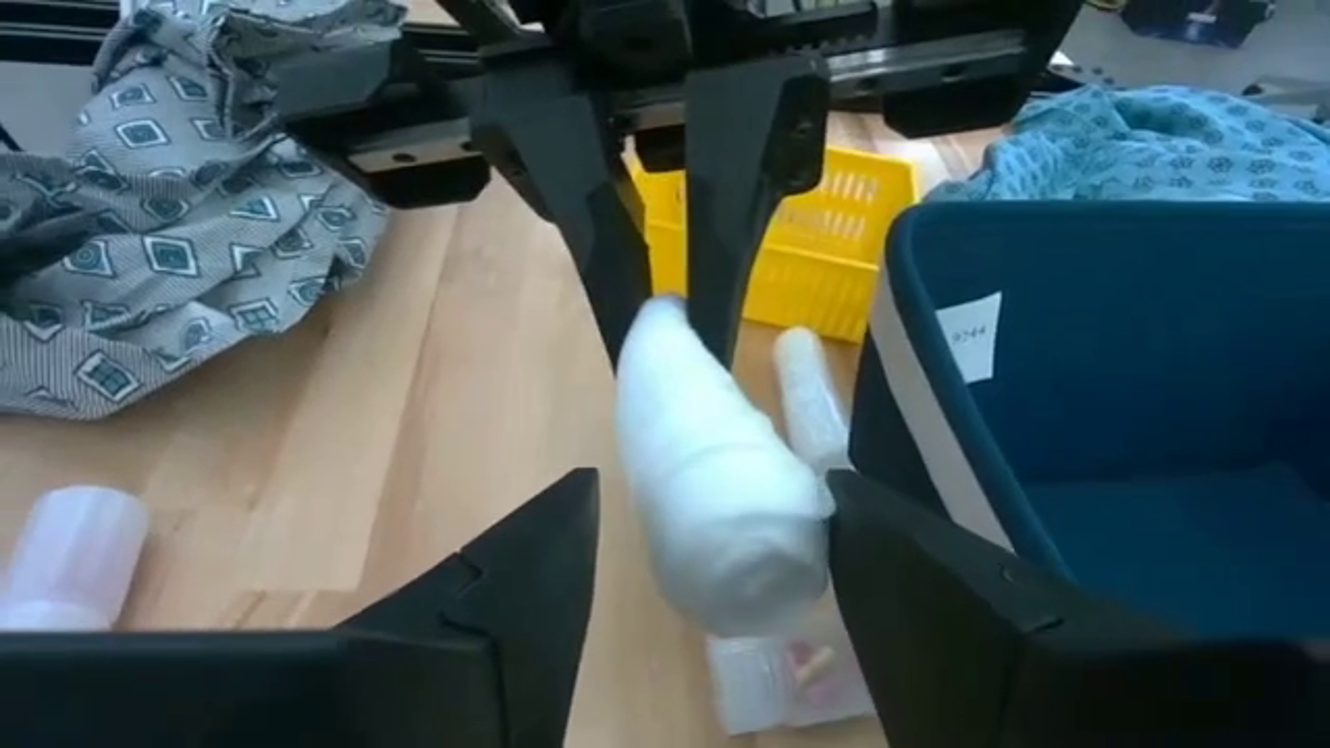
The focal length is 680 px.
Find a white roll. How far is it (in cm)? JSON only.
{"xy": [732, 501], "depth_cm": 9.7}
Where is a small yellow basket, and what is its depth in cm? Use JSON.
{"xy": [819, 256], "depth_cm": 32.5}
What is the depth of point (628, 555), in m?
0.262
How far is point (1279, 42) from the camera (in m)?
3.276
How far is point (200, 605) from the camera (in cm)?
23.3
